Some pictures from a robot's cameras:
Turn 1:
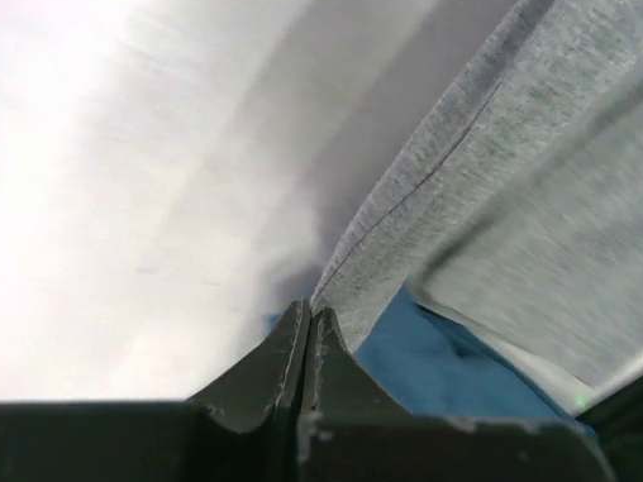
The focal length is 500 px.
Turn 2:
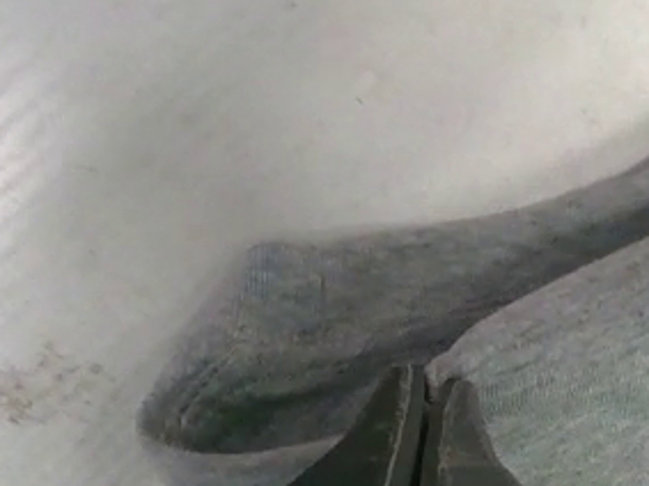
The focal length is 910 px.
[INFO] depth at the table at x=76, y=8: 6.4 in
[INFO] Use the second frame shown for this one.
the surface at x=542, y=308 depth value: 6.6 in
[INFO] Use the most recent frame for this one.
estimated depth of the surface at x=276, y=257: 6.9 in
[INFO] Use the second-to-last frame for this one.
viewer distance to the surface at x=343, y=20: 7.1 in
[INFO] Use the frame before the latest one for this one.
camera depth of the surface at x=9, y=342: 10.1 in
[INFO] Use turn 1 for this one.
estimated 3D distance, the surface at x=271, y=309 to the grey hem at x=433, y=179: 5.3 in
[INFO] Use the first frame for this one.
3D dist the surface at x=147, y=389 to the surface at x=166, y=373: 0.7 in
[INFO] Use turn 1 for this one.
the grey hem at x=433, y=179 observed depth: 5.7 in
